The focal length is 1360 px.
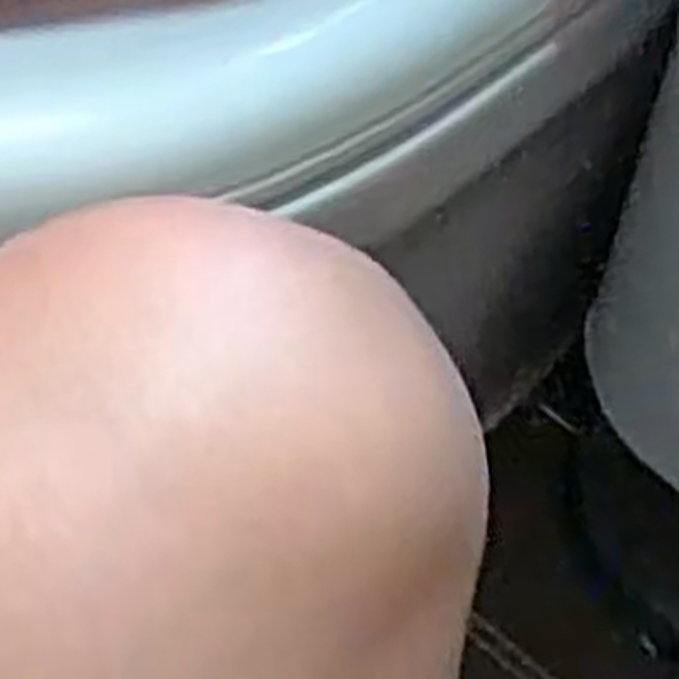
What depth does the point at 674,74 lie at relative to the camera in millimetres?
578

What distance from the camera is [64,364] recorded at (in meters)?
0.282

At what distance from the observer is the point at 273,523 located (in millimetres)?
279

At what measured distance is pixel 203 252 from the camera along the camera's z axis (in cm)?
29.8

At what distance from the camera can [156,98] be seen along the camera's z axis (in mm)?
427

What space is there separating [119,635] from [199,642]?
0.016 meters

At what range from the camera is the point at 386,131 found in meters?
0.463

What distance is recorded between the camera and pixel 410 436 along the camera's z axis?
29.9cm

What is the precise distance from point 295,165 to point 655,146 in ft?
0.744

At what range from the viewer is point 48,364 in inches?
11.15

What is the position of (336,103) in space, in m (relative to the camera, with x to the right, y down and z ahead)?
(-0.001, -0.076, 0.436)

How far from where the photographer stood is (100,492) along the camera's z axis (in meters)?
0.271

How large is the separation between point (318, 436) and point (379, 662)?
0.198 ft

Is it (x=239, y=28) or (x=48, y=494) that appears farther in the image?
(x=239, y=28)

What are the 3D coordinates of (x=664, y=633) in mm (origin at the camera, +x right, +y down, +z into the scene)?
(172, 156, 778)

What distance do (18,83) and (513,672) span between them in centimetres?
49.7

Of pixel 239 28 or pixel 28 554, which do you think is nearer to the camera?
pixel 28 554

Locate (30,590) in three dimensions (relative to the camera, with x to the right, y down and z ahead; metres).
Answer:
(-0.061, 0.049, 0.269)

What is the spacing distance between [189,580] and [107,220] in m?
0.093

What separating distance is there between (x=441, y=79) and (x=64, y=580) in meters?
0.252
